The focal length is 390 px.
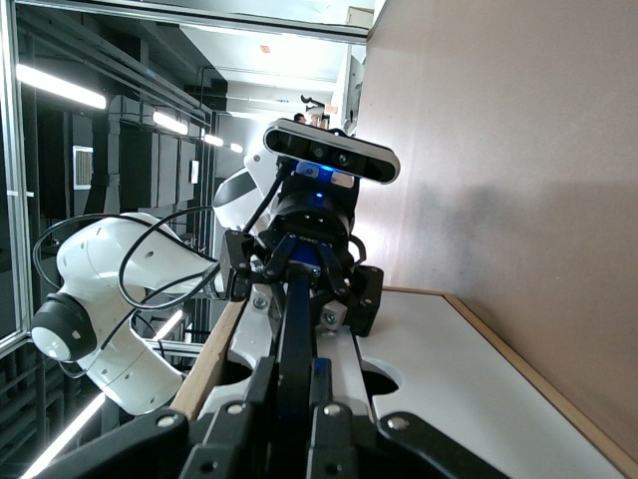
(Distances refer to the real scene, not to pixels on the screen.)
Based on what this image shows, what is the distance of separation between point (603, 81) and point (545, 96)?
0.174 ft

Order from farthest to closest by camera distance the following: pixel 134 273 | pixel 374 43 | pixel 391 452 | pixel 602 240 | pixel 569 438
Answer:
pixel 374 43 > pixel 134 273 > pixel 602 240 > pixel 569 438 > pixel 391 452

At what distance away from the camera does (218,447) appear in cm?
9.4

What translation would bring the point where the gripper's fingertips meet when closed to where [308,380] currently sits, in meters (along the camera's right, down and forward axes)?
(0.006, -0.010, -0.025)

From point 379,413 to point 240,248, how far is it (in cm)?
14.2

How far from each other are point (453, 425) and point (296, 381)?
9.0 cm

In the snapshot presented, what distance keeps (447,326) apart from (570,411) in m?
0.113

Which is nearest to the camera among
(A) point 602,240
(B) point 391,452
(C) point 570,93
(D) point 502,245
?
(B) point 391,452

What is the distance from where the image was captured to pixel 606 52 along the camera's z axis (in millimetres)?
211

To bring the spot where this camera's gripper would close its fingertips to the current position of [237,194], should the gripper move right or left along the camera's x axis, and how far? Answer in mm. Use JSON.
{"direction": "left", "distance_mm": 82}

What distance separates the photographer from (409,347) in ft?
0.852

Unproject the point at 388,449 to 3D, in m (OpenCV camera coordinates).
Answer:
(0.018, 0.057, 0.105)

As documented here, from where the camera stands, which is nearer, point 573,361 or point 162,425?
point 162,425

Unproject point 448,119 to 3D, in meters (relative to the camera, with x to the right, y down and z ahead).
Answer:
(0.149, -0.144, 0.453)

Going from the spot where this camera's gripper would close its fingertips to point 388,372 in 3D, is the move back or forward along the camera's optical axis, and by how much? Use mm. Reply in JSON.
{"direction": "forward", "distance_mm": 65}

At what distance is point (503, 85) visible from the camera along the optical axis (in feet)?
1.066

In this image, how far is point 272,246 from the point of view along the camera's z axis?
10.84 inches

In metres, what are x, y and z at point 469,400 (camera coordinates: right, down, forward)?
(0.078, 0.084, 0.203)

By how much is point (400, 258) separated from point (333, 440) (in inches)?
20.70

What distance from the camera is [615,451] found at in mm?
173

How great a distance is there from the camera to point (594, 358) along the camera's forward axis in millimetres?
199

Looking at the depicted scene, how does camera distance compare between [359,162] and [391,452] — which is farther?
[359,162]

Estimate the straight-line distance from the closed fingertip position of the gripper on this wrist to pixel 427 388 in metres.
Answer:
0.086

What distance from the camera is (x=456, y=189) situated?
40.9 centimetres

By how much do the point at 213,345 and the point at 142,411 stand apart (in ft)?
1.744

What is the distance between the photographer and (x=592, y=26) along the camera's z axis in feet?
0.738

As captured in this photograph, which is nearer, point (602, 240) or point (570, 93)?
point (602, 240)
